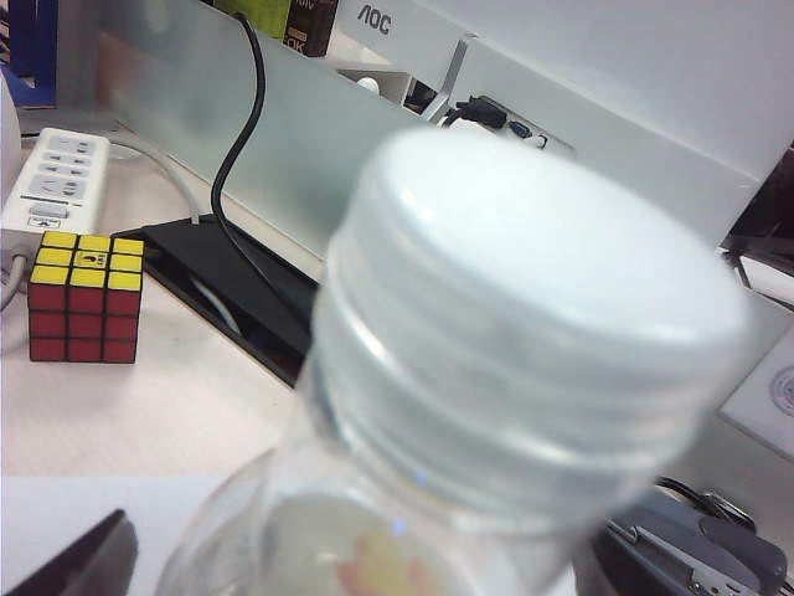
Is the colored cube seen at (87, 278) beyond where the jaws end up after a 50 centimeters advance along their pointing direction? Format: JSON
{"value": false}
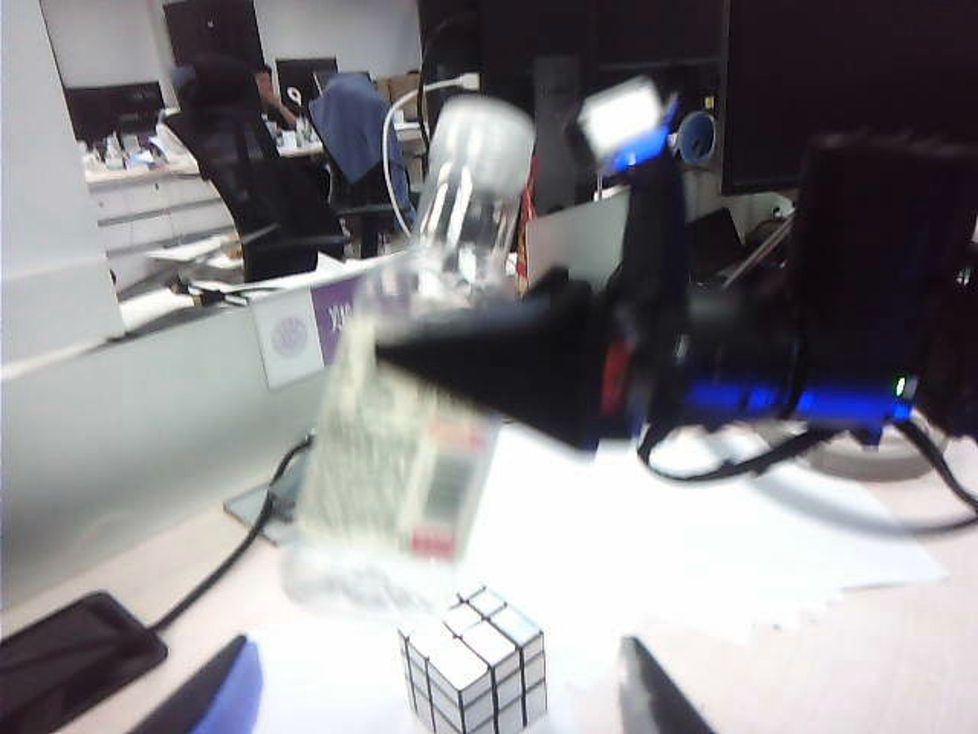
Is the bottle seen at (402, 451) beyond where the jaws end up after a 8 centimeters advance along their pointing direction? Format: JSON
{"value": true}
